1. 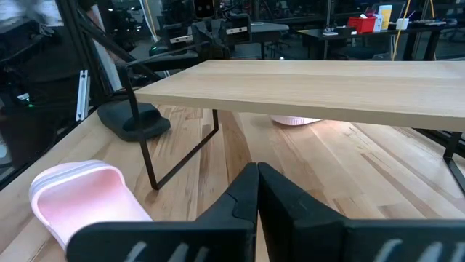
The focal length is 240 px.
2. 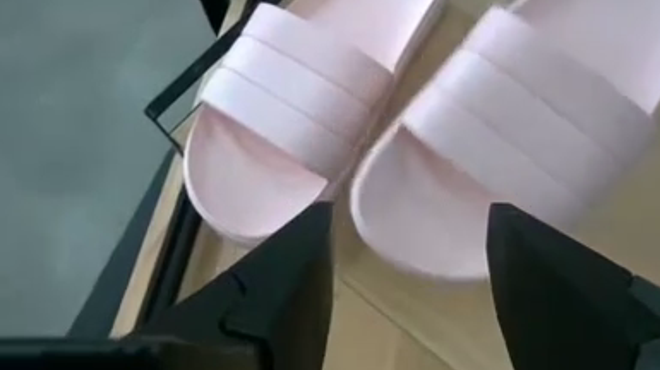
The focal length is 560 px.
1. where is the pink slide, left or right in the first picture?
left
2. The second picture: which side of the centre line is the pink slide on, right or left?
right
